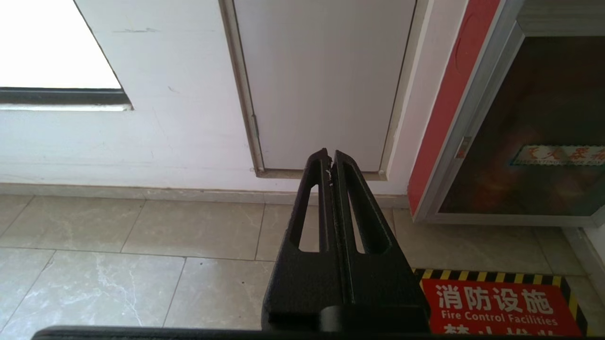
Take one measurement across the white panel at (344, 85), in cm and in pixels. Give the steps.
Real size ≈ 49.5 cm
Endpoints: (249, 85), (397, 85)
Size in the image = 397 - 249 = 148 px
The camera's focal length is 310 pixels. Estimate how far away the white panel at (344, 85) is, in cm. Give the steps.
Depth = focal length * real size / size in the image = 310 * 49.5 / 148 = 103.7 cm
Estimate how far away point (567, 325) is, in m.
1.068
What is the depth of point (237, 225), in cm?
139.3
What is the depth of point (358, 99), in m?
1.066
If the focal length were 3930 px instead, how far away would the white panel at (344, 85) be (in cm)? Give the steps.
Depth = focal length * real size / size in the image = 3930 * 49.5 / 148 = 1314.4 cm
